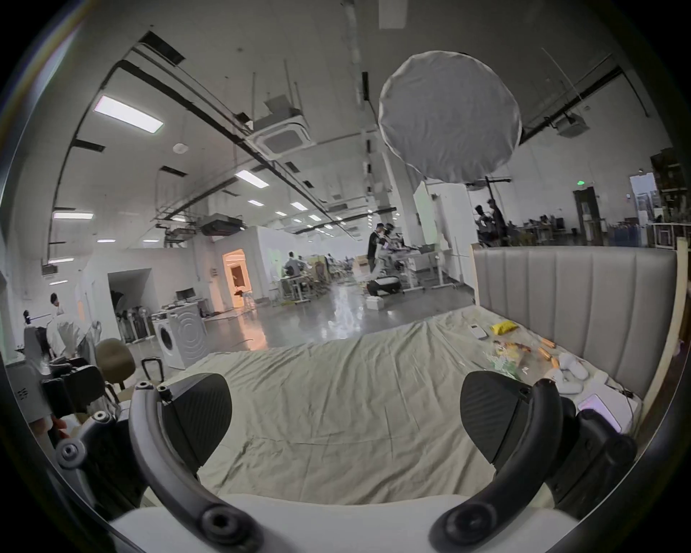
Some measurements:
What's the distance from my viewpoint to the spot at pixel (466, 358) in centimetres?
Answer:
Relative to the camera, the spot at pixel (466, 358) sits at a depth of 64 centimetres.
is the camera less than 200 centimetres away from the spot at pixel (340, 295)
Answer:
no
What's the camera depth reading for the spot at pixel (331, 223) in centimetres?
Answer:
Seen from the camera, the spot at pixel (331, 223) lies at a depth of 744 centimetres.
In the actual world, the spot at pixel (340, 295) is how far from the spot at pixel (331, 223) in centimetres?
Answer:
The spot at pixel (340, 295) and the spot at pixel (331, 223) are 319 centimetres apart.
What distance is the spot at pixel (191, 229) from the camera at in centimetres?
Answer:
In camera coordinates, the spot at pixel (191, 229) has a depth of 609 centimetres.
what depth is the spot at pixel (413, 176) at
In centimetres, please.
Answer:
The spot at pixel (413, 176) has a depth from the camera of 558 centimetres.
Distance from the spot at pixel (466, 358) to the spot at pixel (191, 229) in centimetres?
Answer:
The distance separating the spot at pixel (191, 229) and the spot at pixel (466, 358) is roughly 854 centimetres.
